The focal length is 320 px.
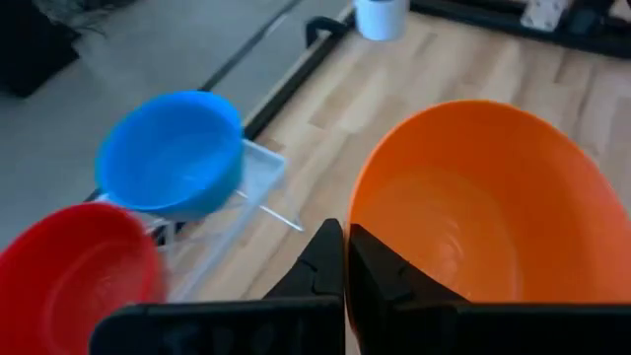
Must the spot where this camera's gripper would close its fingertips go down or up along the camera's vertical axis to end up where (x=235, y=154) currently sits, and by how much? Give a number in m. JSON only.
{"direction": "up", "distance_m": 0.040}

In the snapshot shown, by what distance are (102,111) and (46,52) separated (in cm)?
61.6

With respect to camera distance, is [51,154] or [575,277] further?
[51,154]

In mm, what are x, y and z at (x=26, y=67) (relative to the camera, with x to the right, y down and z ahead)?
(-1815, -703, 1965)

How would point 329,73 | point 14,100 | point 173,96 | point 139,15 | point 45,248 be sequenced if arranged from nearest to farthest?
point 45,248 → point 173,96 → point 329,73 → point 14,100 → point 139,15

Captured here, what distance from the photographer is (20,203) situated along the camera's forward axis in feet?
5.30

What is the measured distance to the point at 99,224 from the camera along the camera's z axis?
0.25 m

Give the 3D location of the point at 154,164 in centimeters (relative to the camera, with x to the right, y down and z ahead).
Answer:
(-15.2, -1.5, 29.5)

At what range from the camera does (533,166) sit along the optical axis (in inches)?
5.48

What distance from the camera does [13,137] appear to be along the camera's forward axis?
6.145 ft

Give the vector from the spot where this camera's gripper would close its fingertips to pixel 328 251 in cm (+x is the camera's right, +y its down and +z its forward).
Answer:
(-0.7, -0.1, -2.8)

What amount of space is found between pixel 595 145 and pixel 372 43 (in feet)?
1.26

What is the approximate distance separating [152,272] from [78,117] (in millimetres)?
2198

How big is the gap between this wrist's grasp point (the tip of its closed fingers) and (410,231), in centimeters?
5.2

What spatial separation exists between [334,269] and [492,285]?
4.58 inches

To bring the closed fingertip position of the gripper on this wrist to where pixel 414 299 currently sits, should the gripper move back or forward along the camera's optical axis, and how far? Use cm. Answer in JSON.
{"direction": "back", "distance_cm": 4.9}

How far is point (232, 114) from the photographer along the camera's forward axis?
27.7 cm

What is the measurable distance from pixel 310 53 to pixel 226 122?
353 millimetres

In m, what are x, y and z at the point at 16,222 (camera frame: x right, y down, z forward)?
(-1.490, 0.206, 1.559)

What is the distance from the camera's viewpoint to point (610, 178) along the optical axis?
407 mm

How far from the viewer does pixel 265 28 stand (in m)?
2.17

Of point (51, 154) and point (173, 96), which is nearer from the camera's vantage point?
point (173, 96)

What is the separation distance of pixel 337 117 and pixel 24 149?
7.083ft

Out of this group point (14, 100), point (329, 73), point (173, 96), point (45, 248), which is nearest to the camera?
point (45, 248)

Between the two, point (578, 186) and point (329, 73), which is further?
point (329, 73)

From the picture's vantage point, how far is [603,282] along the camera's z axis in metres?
0.13

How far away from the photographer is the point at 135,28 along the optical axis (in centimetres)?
235.4
